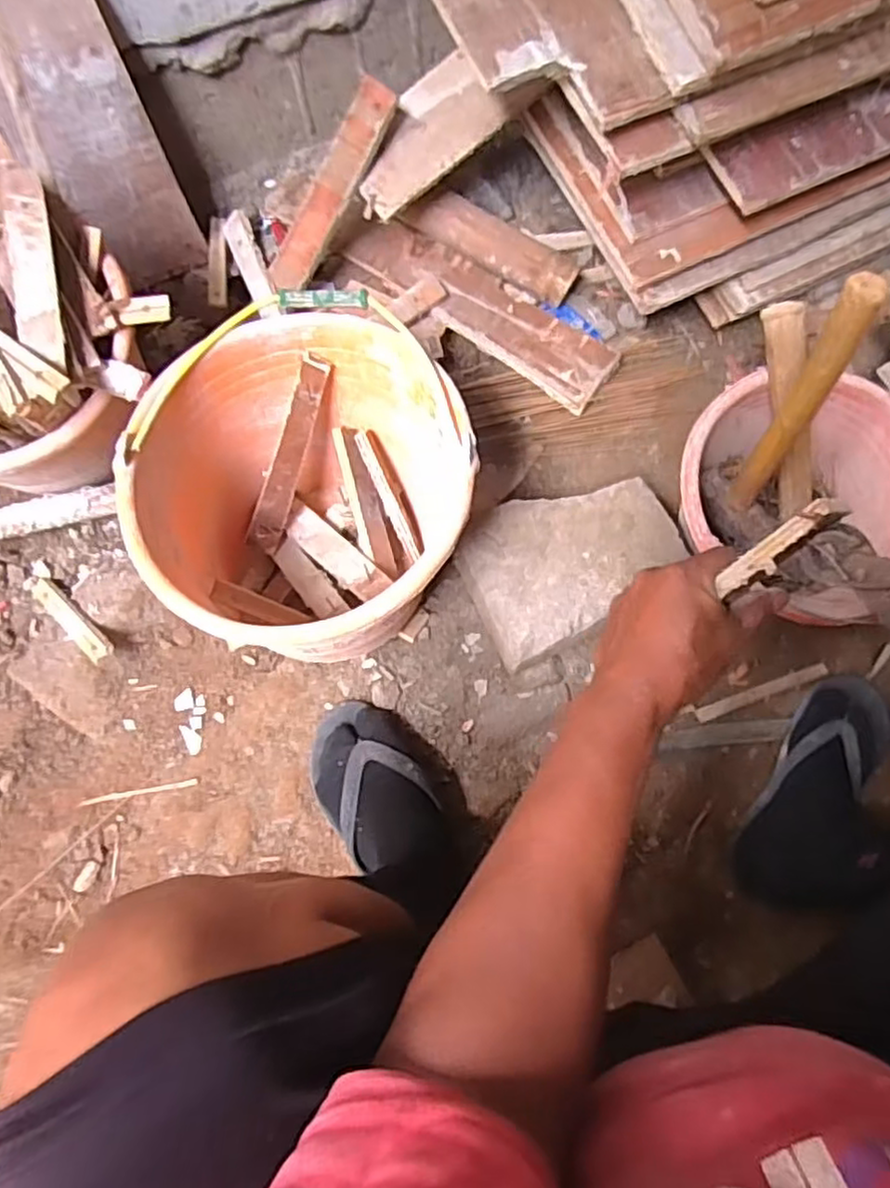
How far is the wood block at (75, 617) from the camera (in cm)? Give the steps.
Edge pixels: (31, 578), (107, 657)
Actual span ≈ 11.8 cm
Apparent span = sqrt((107 - 31)^2 + (657 - 578)^2) = 110 px
Focal length ≈ 690 px
Depth = focal length * actual span / apparent span = 690 * 11.8 / 110 = 74.0 cm
